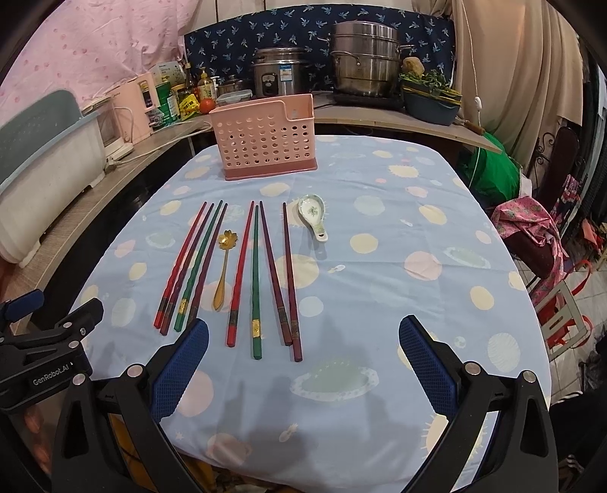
Operator: How much deeper does the spot at (388, 173) sit in the image than the ceramic spoon at (313, 216) in inches? Round it.
Robot: 3in
Operator: What's the straight distance from the ceramic spoon at (313, 216) over to the spot at (448, 323) in inches? Round it.
Robot: 9in
Operator: How far from the camera would you say the pink holder at (262, 137) is in inches? Round it.
Robot: 15in
Operator: What distance separates the spot at (388, 173) from the spot at (164, 178) in inches? Round it.
Robot: 28in
Operator: From the pink holder at (262, 137), how far is the spot at (492, 226) in inches? Round it.
Robot: 17in
Operator: The spot at (387, 320) and the spot at (164, 178): which of them is farther from the lens?
Robot: the spot at (164, 178)
